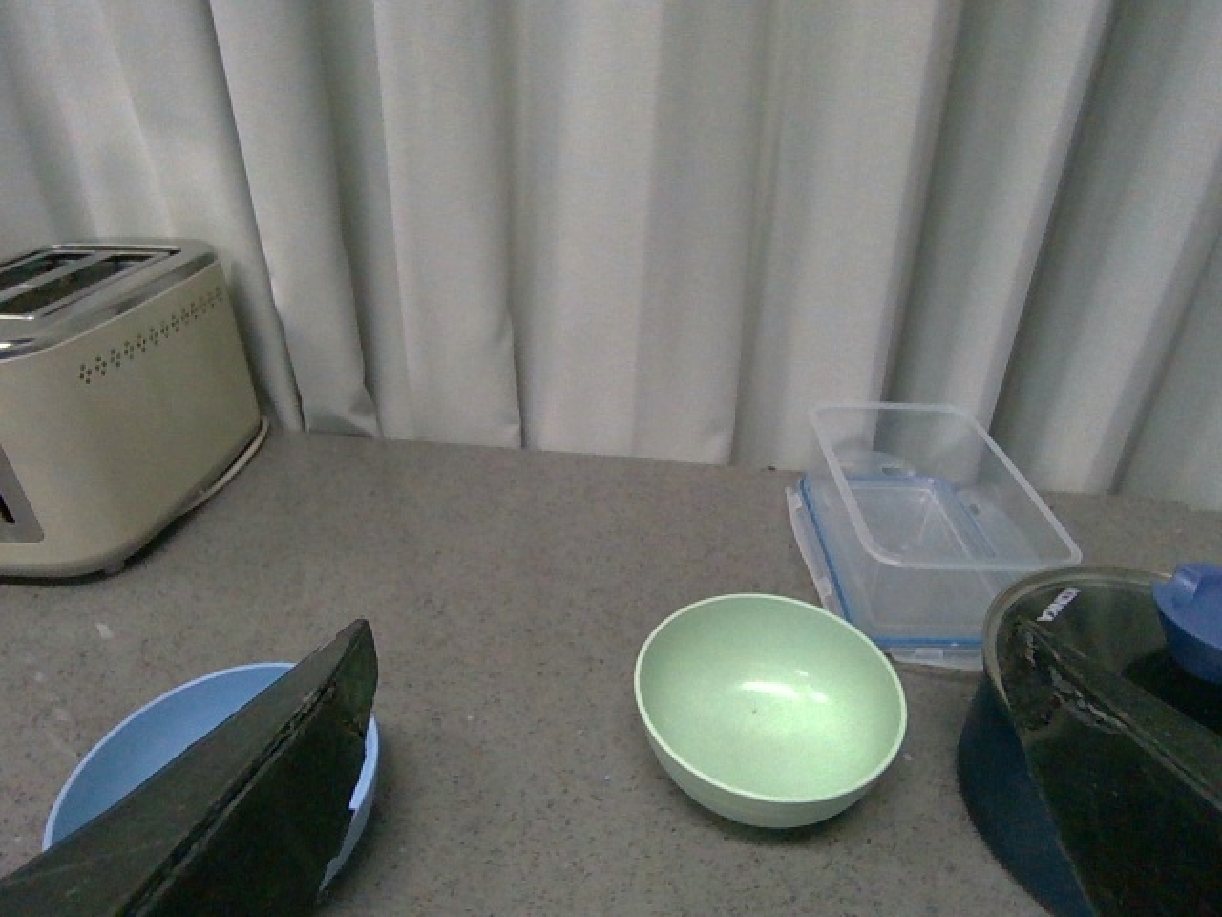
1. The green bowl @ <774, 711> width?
5.2 in.
